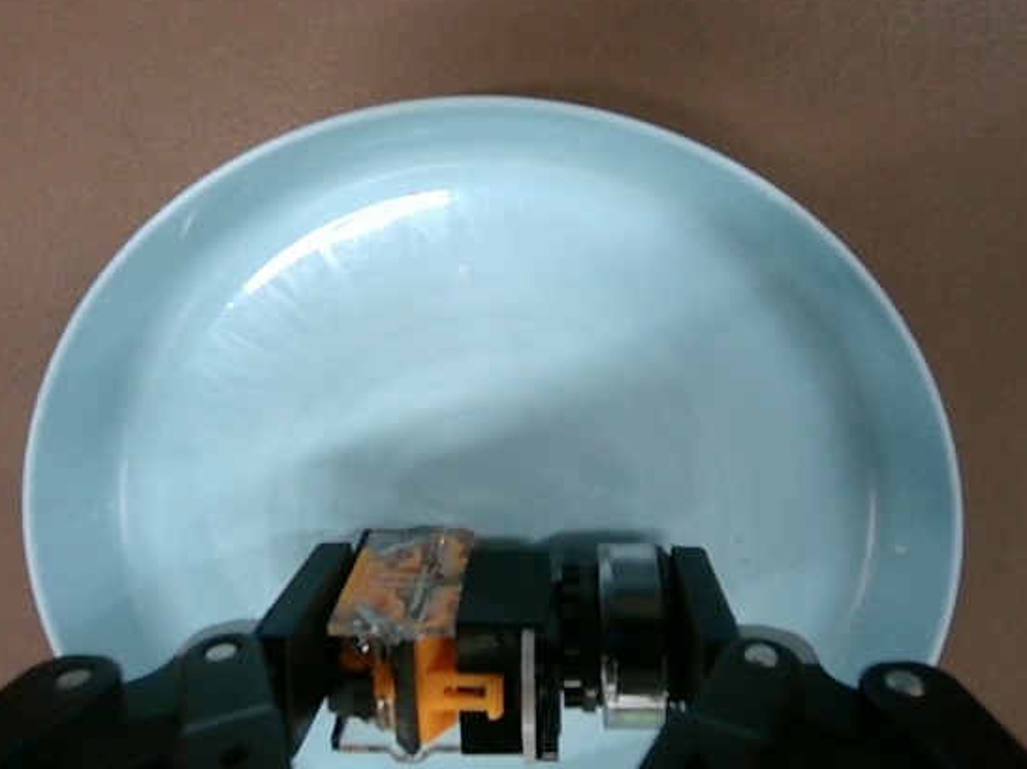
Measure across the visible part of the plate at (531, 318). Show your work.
Physical size ≈ 16.5 cm
Edges: (44, 384), (936, 391)
Size in pixels = √((936 − 44)² + (391 − 384)²) = 892 px
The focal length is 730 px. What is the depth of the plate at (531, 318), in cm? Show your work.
Distance = focal length × physical size / size in pixels = 730 × 16.5 / 892 = 13.5 cm
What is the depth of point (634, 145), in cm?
12.5
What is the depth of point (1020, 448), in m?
0.158
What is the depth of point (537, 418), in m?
0.151
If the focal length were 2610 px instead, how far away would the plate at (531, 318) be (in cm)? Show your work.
Distance = focal length × physical size / size in pixels = 2610 × 16.5 / 892 = 48.3 cm
